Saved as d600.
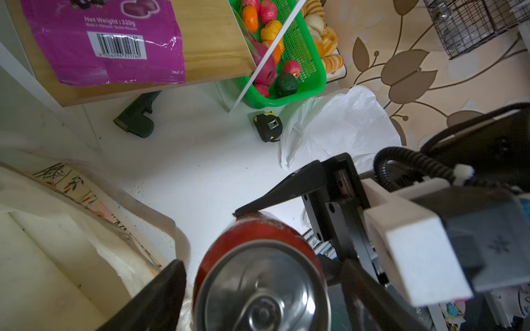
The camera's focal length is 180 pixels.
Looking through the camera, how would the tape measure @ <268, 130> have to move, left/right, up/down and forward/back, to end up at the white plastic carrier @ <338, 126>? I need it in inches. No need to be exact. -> right: 10 in, then up: 2 in, then forward: 6 in
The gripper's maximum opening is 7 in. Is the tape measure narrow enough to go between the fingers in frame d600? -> yes
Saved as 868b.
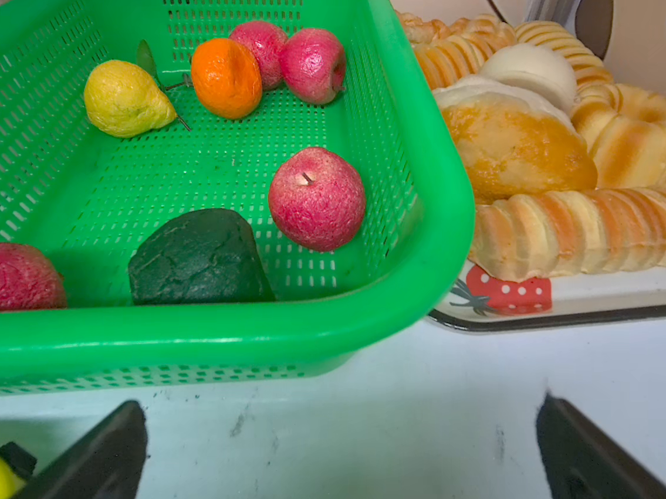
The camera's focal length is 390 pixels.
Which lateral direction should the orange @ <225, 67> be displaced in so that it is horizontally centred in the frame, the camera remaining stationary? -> right
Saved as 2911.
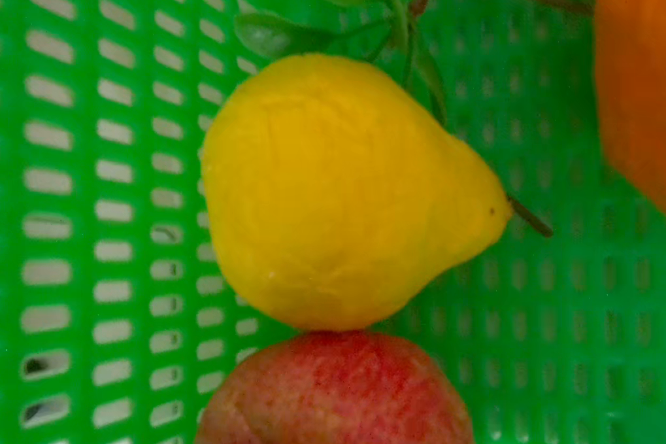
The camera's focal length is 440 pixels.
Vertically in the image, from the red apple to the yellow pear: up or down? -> up
